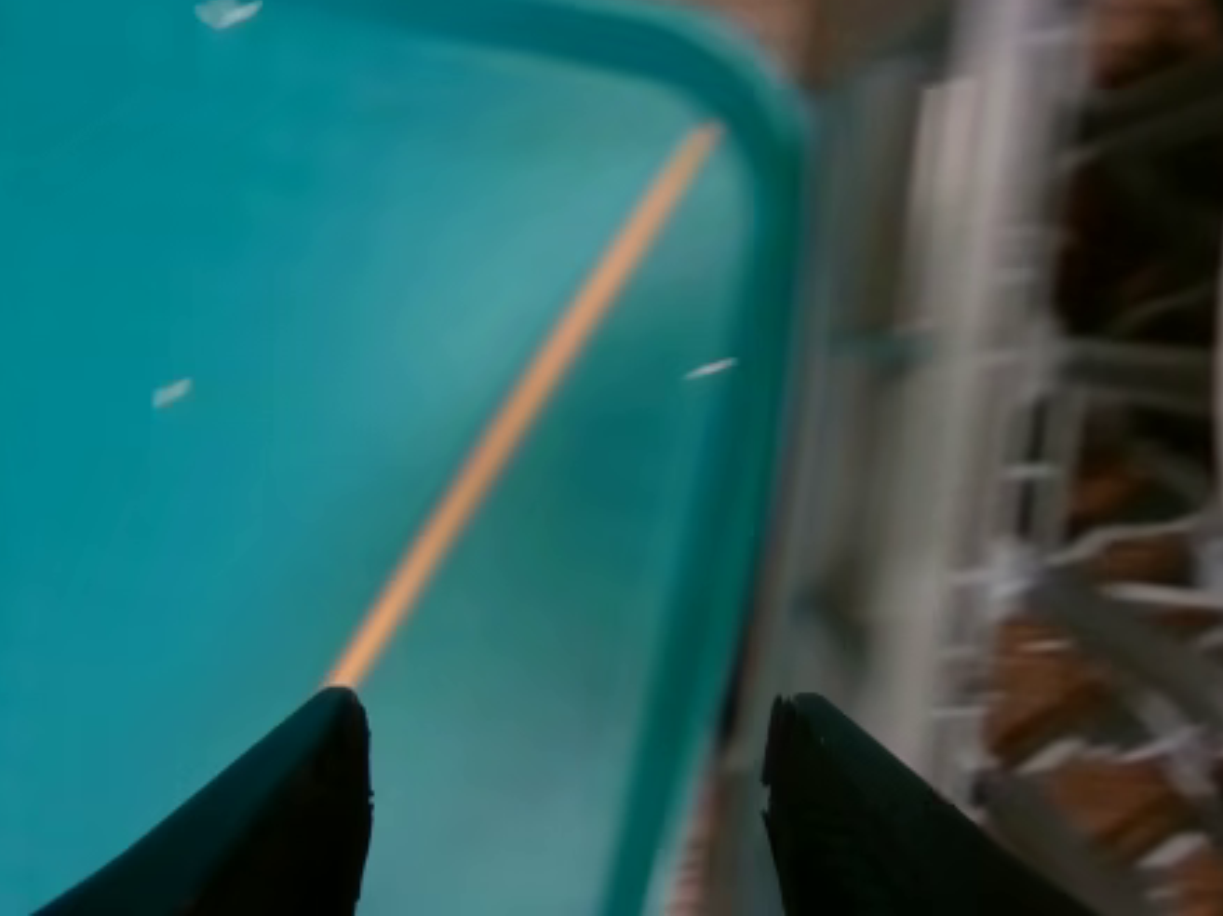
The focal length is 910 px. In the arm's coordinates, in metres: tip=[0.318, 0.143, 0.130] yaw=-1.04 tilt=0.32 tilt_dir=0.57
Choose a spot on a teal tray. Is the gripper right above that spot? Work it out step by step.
Teal tray: pixel (286, 208)
Spot straight below the gripper: (576, 489)
Offset right in the picture: about -0.072 m
Offset up in the picture: about 0.069 m
Picture right, in the arm's axes = (cos(yaw), sin(yaw)) = (cos(-1.04), sin(-1.04)) = (0.506, -0.862)
Picture up, in the arm's axes = (-sin(yaw), cos(yaw)) = (0.862, 0.506)
Move = offset right * picture right + offset up * picture up = -0.072 * (0.506, -0.862) + 0.069 * (0.862, 0.506) = (0.023, 0.097) m
Goal = tip + move = (0.318, 0.143) + (0.023, 0.097) = (0.341, 0.240) m
Distance to move = sqrt(0.023^2 + 0.097^2) = 0.100 m
Lined up (within 0.02 m)? 0.100 >= 0.02, so no
